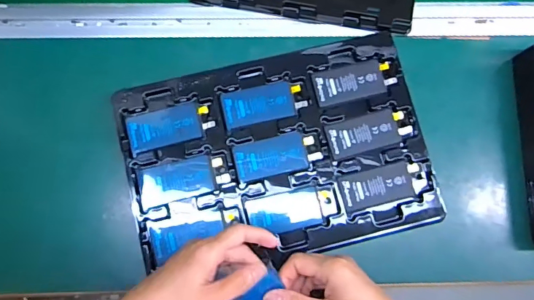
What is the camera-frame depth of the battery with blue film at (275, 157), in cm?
48.9
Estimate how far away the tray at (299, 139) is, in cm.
49.4
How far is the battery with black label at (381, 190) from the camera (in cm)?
48.7
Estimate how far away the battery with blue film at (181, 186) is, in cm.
48.1
